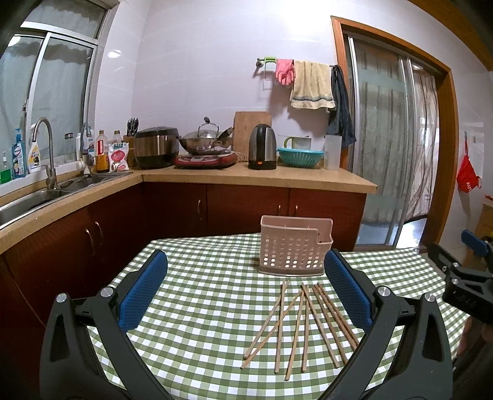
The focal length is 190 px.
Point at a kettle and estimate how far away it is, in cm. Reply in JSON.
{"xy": [262, 148], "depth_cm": 89.8}
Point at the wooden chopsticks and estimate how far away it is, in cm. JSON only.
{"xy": [306, 324], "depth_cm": 30.4}
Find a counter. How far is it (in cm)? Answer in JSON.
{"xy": [256, 178], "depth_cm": 77.9}
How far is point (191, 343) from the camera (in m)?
0.26
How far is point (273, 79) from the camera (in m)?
1.14
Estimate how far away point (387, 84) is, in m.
1.18
